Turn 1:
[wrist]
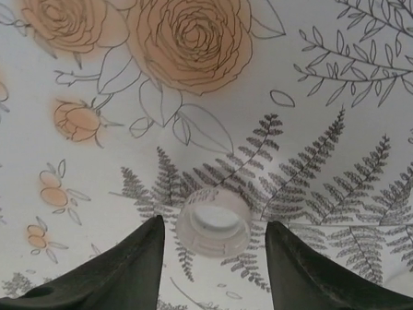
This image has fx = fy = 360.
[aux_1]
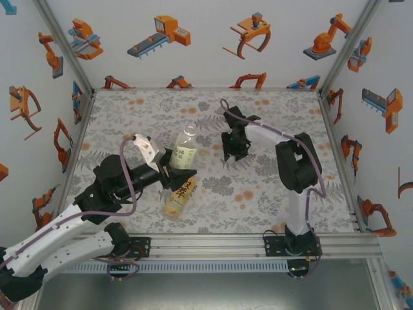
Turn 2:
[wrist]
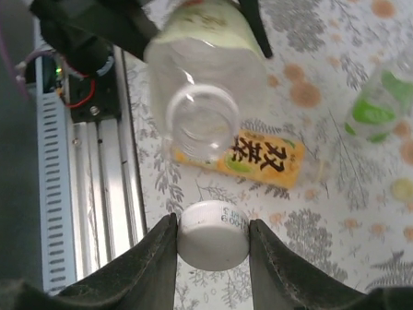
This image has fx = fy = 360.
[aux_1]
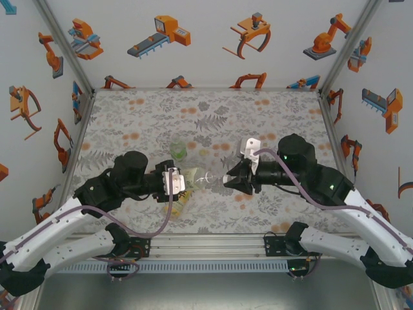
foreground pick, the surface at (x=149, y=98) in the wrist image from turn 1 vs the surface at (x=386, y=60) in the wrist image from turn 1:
The surface at (x=386, y=60) in the wrist image from turn 1
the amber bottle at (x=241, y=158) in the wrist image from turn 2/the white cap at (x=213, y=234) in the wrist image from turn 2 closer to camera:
The white cap
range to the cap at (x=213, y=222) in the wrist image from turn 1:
15.5 cm
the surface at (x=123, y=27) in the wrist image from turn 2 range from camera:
22.6 cm
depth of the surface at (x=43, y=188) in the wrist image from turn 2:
48.9 cm
